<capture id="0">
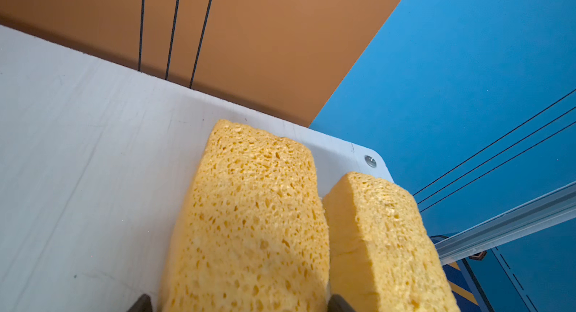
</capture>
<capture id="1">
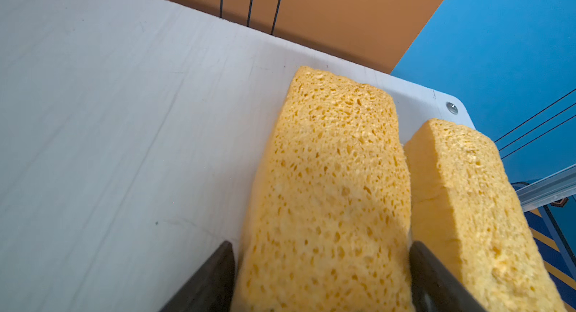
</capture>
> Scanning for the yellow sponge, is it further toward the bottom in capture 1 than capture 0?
no
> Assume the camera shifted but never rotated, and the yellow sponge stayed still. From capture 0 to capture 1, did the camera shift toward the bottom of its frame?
yes
